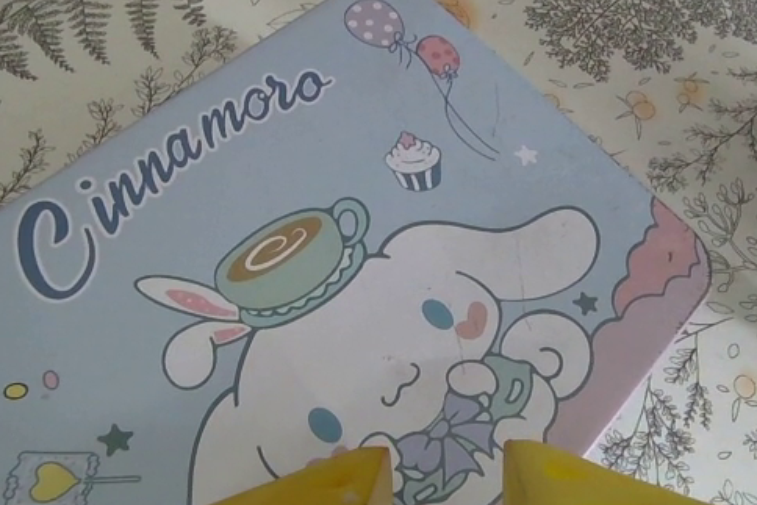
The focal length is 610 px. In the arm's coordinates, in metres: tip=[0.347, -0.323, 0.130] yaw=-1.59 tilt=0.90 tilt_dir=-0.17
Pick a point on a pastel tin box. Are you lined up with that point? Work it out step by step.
Pastel tin box: pixel (324, 252)
Going straight down, the gripper lands at: (416, 488)
Error right in the image: about -0.022 m
Error up in the image: about 0.051 m
Image right, in the arm's axes = (cos(yaw), sin(yaw)) = (cos(-1.59), sin(-1.59)) = (-0.019, -1.000)
Image up, in the arm's axes = (-sin(yaw), cos(yaw)) = (1.000, -0.019)
Move = error right * image right + error up * image up = -0.022 * (-0.019, -1.000) + 0.051 * (1.000, -0.019) = (0.051, 0.021) m
Target = tip + move = (0.347, -0.323) + (0.051, 0.021) = (0.398, -0.302) m
Distance to move = sqrt(0.051^2 + 0.021^2) = 0.055 m
Lined up (within 0.02 m)? 0.055 >= 0.02, so no
